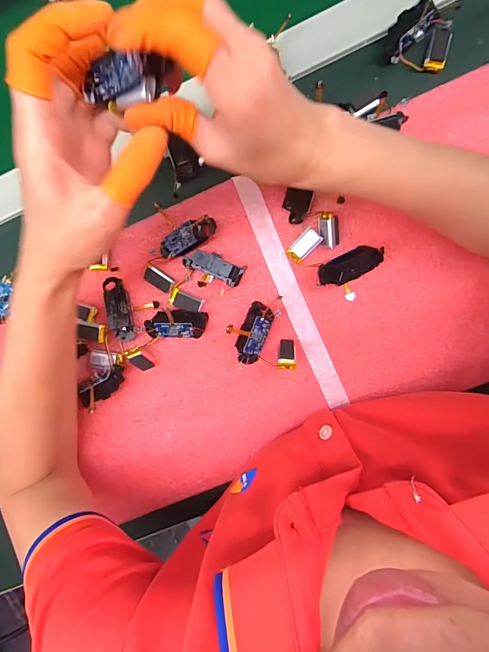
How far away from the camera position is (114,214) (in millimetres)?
199

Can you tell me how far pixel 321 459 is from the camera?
0.28 metres

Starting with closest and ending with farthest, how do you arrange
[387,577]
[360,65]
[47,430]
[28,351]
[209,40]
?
[387,577] → [209,40] → [28,351] → [47,430] → [360,65]

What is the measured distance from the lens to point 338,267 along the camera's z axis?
0.31 m

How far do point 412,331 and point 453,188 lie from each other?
125 mm

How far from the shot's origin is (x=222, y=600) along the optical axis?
0.661 feet

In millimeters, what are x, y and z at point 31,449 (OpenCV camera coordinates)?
(-166, 96, 286)

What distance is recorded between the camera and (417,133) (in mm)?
321

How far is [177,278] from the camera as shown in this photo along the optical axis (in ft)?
1.12

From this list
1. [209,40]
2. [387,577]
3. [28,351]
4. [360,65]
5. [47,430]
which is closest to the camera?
[387,577]

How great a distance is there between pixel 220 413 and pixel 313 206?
0.692 ft

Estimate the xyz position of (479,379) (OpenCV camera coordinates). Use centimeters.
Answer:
(21.1, 4.8, 33.0)

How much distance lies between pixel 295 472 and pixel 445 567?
0.11 m

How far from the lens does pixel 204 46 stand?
6.36 inches

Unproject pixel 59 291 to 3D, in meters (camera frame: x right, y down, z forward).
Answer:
(-0.119, -0.022, 0.235)

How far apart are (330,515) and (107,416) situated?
0.763 feet

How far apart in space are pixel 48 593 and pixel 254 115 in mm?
304

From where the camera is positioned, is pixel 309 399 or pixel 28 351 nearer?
pixel 28 351

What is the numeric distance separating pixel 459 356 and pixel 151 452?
302mm

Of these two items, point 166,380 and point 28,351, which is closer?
point 28,351

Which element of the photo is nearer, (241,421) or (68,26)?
(68,26)

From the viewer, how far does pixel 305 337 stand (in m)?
0.34

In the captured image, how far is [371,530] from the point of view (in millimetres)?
225
